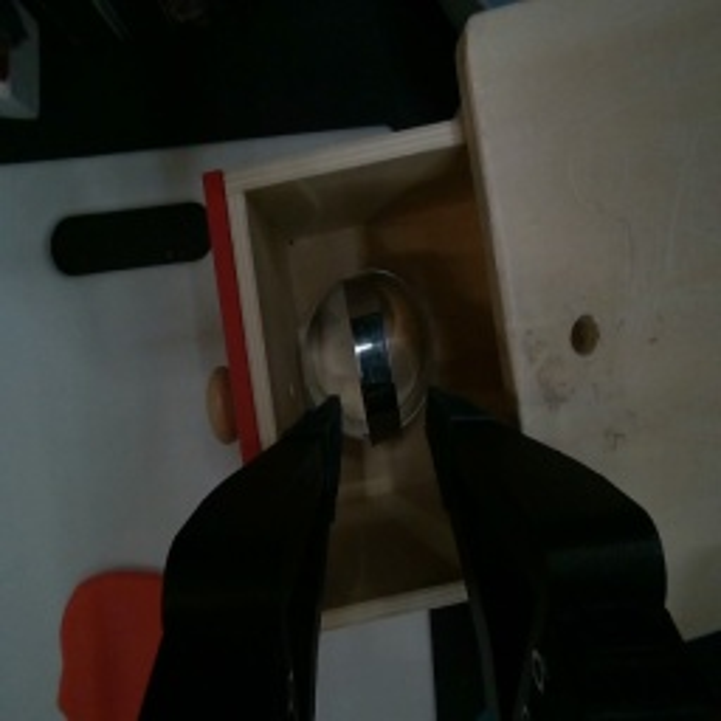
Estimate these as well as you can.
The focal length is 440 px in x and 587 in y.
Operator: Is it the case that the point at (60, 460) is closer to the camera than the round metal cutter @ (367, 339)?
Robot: No
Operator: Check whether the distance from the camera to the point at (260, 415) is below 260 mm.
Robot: Yes
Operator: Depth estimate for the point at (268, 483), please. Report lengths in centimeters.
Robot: About 9 cm
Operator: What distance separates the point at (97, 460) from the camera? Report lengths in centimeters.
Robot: About 22 cm
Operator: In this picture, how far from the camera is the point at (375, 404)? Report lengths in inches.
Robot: About 6 in
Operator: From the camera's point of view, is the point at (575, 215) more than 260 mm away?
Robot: No
